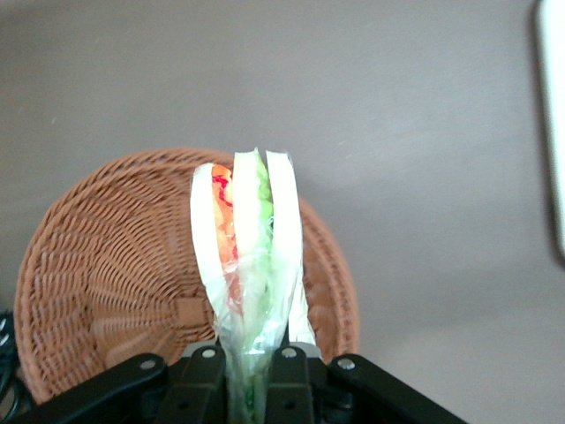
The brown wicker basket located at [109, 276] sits 33 centimeters from the camera.
